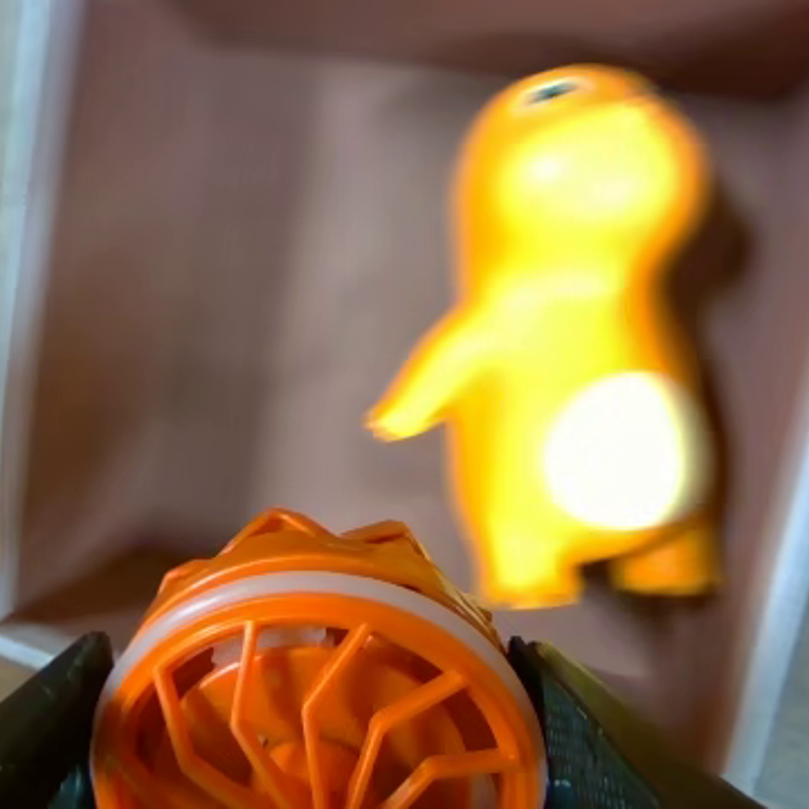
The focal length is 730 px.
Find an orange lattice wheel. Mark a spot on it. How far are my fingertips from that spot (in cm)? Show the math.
Where the fingertips would meet: pixel (328, 670), depth ≈ 9.5 cm
Orange lattice wheel: pixel (315, 688), depth ≈ 7.8 cm
Ahead = object depth - fingertip depth = 7.8 - 9.5 = -1.7 cm
Right of the fingertips ≈ -0.1 cm
Down from the fingertips ≈ -0.4 cm
Distance = sqrt(ahead^2 + right^2 + down^2) = sqrt((-1.7)^2 + (-0.1)^2 + (-0.4)^2) = 1.7 cm
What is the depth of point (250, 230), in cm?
26.1
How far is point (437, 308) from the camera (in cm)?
24.7
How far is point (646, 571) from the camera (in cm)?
18.3
